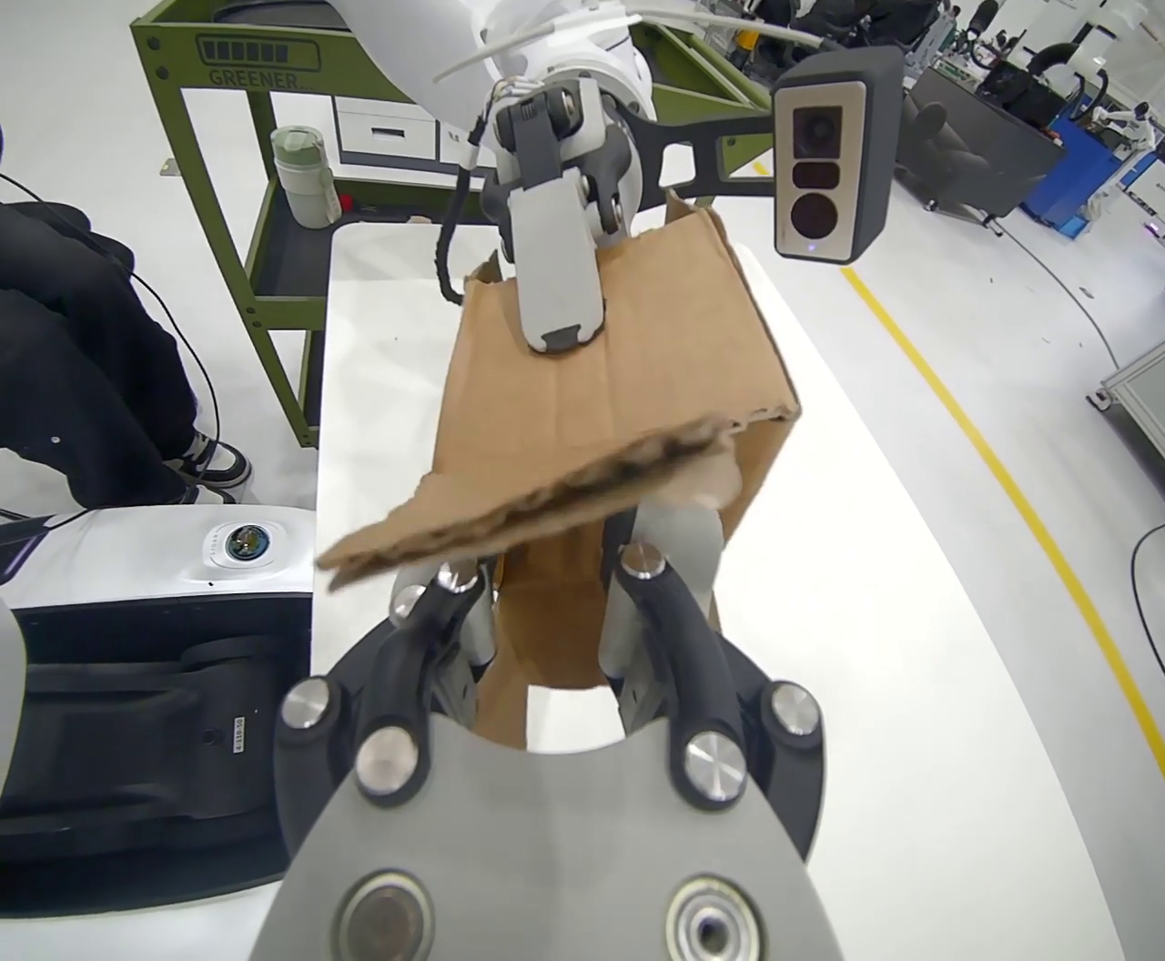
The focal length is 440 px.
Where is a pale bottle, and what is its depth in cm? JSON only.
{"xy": [300, 178], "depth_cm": 66.2}
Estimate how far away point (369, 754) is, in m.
0.056
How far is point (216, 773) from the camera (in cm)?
47.9
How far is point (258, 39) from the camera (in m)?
0.363
